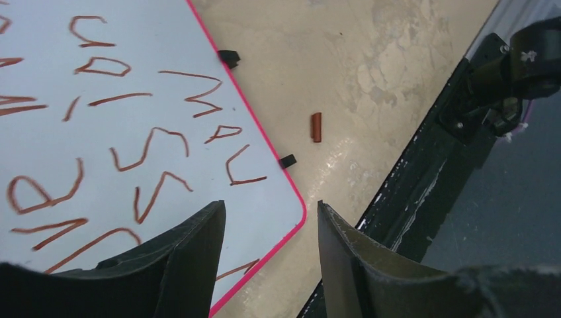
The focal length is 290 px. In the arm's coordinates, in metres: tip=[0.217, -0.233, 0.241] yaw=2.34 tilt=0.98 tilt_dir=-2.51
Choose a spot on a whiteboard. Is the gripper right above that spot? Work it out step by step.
Whiteboard: at (122, 96)
Spot straight below the gripper: (246, 202)
Error right in the image ~ -0.115 m
Error up in the image ~ 0.094 m
Image right, in the arm's axes = (cos(yaw), sin(yaw)) = (cos(2.34), sin(2.34)) = (-0.696, 0.718)
Image up, in the arm's axes = (-sin(yaw), cos(yaw)) = (-0.718, -0.696)
Move = error right * image right + error up * image up = -0.115 * (-0.696, 0.718) + 0.094 * (-0.718, -0.696) = (0.013, -0.148) m
Goal = tip + move = (0.217, -0.233) + (0.013, -0.148) = (0.230, -0.381) m
Distance to move = sqrt(0.013**2 + (-0.148)**2) = 0.149 m
Lined up (within 0.02 m)? 0.149 >= 0.02, so no
